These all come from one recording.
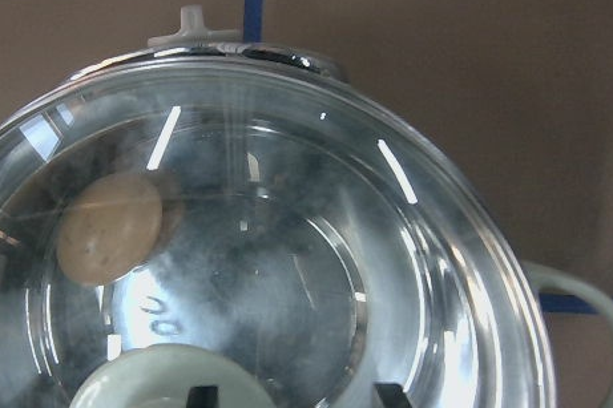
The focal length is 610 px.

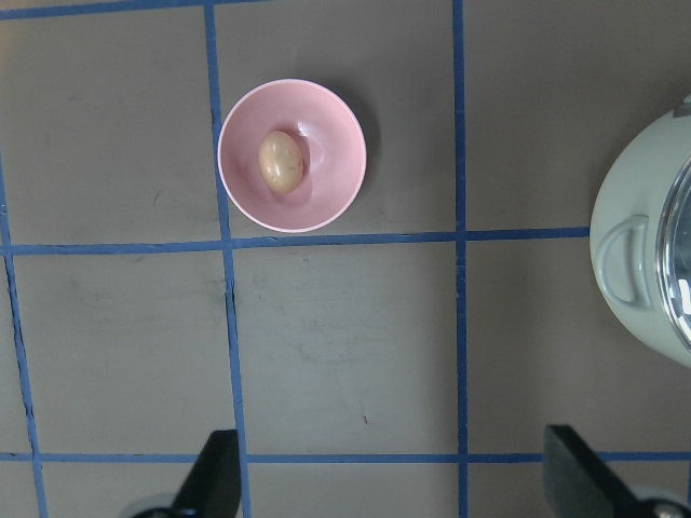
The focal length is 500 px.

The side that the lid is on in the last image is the right.
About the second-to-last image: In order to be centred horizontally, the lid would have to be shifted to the right.
